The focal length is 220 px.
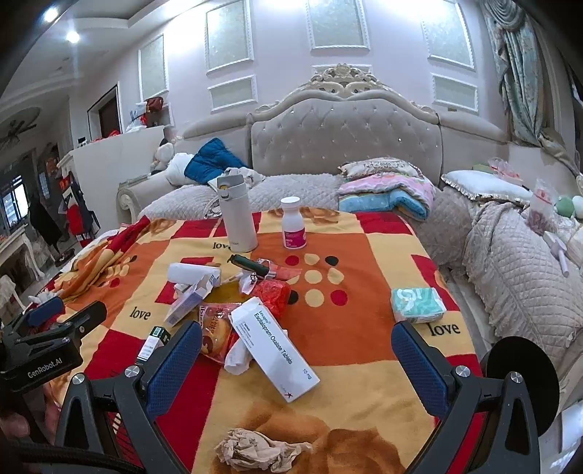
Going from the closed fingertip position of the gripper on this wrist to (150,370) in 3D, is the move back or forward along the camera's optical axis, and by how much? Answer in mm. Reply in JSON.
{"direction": "back", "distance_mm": 64}

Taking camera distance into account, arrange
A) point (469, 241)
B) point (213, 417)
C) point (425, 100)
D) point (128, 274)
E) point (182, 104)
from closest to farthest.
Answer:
point (213, 417), point (128, 274), point (469, 241), point (425, 100), point (182, 104)

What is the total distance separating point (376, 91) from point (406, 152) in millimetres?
534

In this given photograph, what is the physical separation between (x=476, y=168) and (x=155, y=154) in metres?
2.831

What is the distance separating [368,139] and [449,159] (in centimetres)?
68.9

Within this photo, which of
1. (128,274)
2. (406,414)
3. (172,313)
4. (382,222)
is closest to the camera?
(406,414)

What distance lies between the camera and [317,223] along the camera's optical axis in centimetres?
58.0

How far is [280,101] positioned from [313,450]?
196.8 cm

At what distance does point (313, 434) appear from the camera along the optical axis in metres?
0.180

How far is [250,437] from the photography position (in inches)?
6.30

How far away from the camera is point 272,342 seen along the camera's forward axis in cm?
23.4

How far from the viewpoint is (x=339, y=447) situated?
163 millimetres

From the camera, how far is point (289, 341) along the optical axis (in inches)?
9.30

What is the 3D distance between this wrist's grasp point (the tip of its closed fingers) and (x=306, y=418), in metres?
0.151

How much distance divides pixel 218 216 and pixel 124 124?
193.1 cm

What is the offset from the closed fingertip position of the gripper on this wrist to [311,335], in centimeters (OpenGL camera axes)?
(2.4, -6.8, -16.6)

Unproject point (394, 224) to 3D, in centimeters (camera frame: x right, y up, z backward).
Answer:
(26.8, 9.2, -54.9)

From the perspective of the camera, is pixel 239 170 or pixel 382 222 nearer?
pixel 382 222

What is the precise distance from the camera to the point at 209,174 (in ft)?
5.232

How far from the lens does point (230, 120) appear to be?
63.15 inches

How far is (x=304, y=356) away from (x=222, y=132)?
6.427ft

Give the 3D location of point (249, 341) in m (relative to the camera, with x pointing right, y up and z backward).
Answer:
(-0.048, -0.091, -0.233)

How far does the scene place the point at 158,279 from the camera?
1.441ft

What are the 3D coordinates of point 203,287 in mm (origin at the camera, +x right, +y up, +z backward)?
(-120, -38, -283)

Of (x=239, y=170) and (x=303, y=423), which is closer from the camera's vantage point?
(x=303, y=423)

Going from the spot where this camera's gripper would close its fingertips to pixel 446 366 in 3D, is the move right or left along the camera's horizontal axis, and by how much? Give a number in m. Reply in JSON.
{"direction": "right", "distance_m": 0.059}

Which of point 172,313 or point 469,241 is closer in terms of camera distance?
point 172,313
